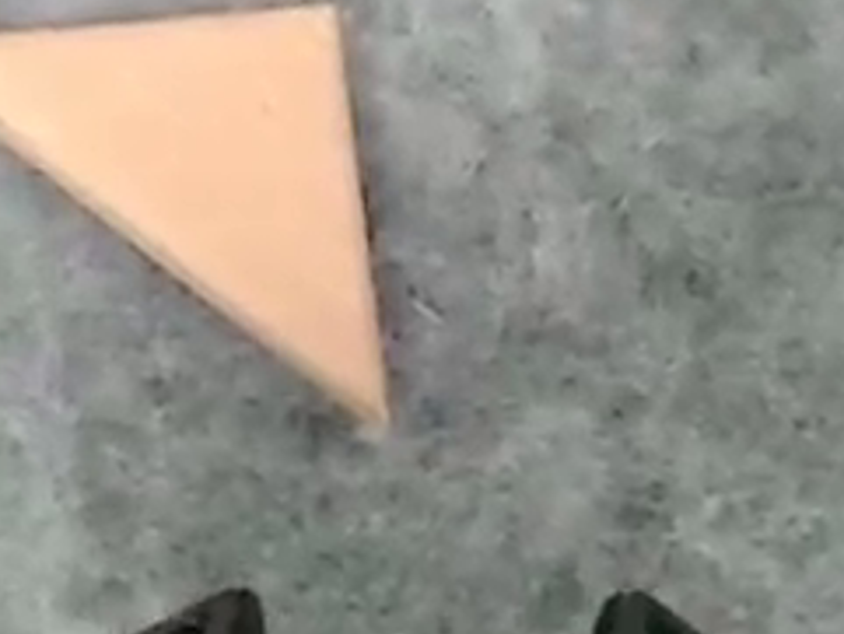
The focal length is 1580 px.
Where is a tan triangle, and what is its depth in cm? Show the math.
Position in the image: (201, 131)
Edge pixels: (138, 243), (321, 8)
Span in pixels = sqrt((321 - 138)^2 + (243 - 8)^2) = 298 px
Physical span: about 2.4 cm
Distance = focal length * physical span / span in pixels = 1580 * 2.4 / 298 = 12.7 cm
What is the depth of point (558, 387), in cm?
13.7
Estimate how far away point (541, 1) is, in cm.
13.7
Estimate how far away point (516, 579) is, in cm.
13.7
